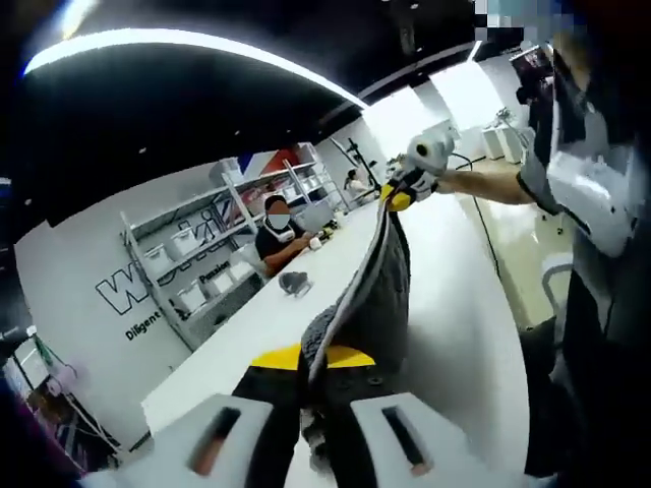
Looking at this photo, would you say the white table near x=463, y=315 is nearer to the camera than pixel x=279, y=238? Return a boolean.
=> true
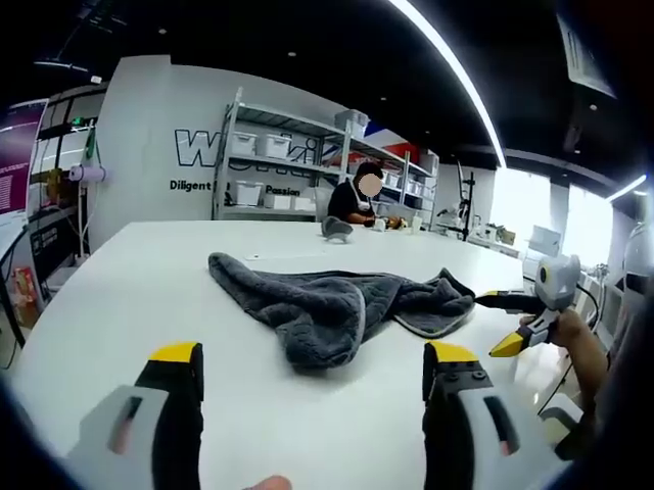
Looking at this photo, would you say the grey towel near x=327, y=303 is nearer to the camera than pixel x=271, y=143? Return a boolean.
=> true
